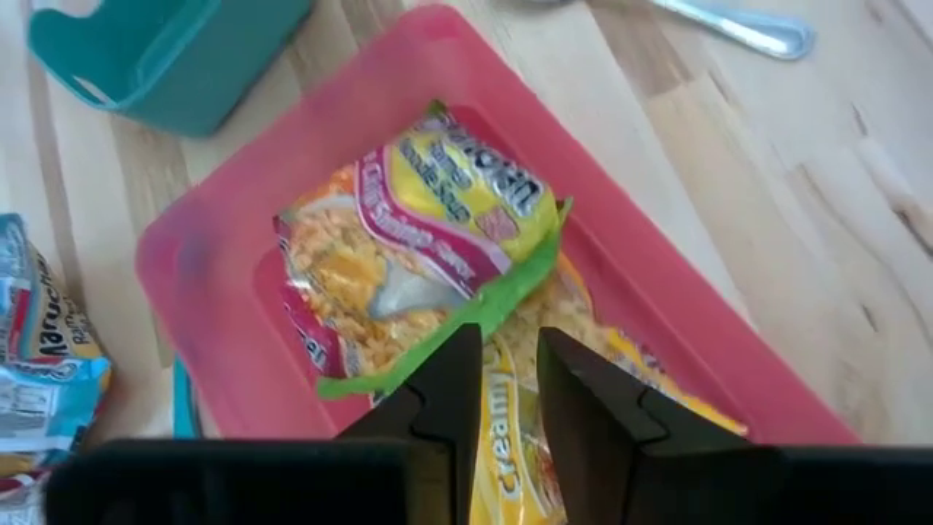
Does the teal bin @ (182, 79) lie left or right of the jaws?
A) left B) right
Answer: A
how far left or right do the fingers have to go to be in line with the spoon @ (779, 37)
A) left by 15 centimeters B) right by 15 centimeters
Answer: B
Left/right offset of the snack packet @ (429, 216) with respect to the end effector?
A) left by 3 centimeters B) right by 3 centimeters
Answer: A
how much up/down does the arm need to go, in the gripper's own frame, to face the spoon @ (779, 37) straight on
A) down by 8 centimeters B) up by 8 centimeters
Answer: B
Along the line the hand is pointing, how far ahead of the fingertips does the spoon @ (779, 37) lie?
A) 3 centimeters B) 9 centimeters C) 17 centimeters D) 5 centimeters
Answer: C
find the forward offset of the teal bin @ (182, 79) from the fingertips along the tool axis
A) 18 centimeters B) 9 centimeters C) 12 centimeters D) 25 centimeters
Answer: A
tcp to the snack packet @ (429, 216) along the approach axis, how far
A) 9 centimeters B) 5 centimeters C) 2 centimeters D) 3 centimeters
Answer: A
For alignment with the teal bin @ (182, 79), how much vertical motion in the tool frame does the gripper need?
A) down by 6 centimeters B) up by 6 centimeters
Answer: B
